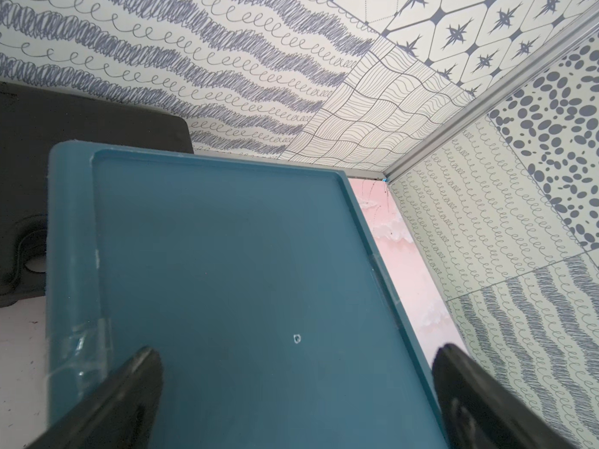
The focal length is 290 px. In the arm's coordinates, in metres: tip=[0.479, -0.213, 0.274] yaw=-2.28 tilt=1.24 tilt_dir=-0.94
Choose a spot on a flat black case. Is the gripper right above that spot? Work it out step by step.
Flat black case: at (4, 171)
Going straight down, the gripper lands at: (249, 382)
Offset right in the image ≈ -0.169 m
Offset up in the image ≈ 0.150 m
Image right, in the arm's axes = (cos(yaw), sin(yaw)) = (cos(-2.28), sin(-2.28)) = (-0.651, -0.759)
Image up, in the arm's axes = (-sin(yaw), cos(yaw)) = (0.759, -0.651)
Move = offset right × image right + offset up × image up = -0.169 × (-0.651, -0.759) + 0.150 × (0.759, -0.651) = (0.224, 0.031) m
Target = tip + move = (0.479, -0.213) + (0.224, 0.031) = (0.703, -0.182) m
Length of the move = √(0.224² + 0.031²) = 0.226 m
Lined up (within 0.02 m)? 0.226 ≥ 0.02, so no
